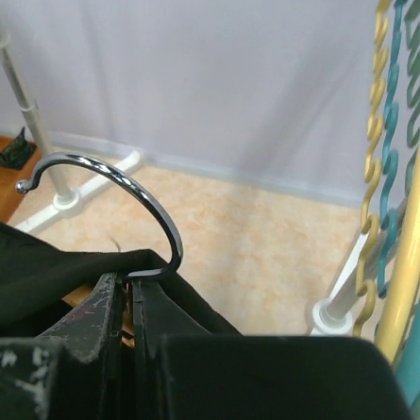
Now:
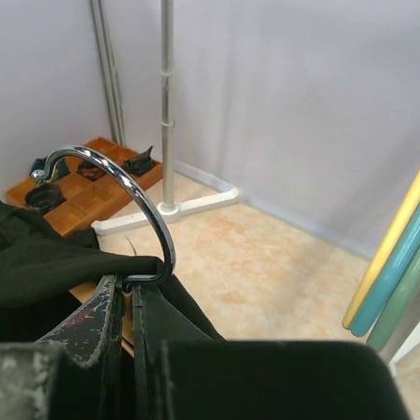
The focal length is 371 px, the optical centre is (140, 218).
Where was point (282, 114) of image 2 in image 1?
[164, 55]
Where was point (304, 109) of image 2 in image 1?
[187, 43]
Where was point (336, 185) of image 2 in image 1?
[243, 123]
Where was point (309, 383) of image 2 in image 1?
on the gripper
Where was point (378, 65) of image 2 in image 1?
out of view
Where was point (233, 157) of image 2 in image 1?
[122, 115]
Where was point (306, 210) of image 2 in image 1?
[217, 156]
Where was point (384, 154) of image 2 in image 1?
[287, 79]
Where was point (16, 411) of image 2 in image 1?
on the gripper
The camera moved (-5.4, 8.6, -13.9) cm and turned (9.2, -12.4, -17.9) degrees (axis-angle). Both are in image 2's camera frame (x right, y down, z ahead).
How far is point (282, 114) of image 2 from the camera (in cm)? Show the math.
Same point in image 1: (164, 55)
Lens distortion: small
With the camera's turn undone = (164, 55) rotated by (-9.2, 12.4, 17.9) degrees = (283, 142)
Disparity in y = 142 - 114 = 28 px
Pixels from centre = 142 - 218 = -76 px
Depth = (focal length * move down - pixels from centre * move ahead) / disparity = (371 * 8.6 - (-76) * (-13.9)) / 28 = (3190.6 - 1056.4) / 28 = 2134.2 / 28 = 76.2 cm
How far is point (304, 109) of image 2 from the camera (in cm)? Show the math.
Same point in image 1: (187, 43)
Lens distortion: small
With the camera's turn undone = (187, 43) rotated by (-9.2, 12.4, 17.9) degrees = (310, 137)
Disparity in y = 137 - 109 = 28 px
Pixels from centre = 137 - 218 = -81 px
Depth = (focal length * move down - pixels from centre * move ahead) / disparity = (371 * 8.6 - (-81) * (-13.9)) / 28 = (3190.6 - 1125.9) / 28 = 2064.7 / 28 = 73.7 cm
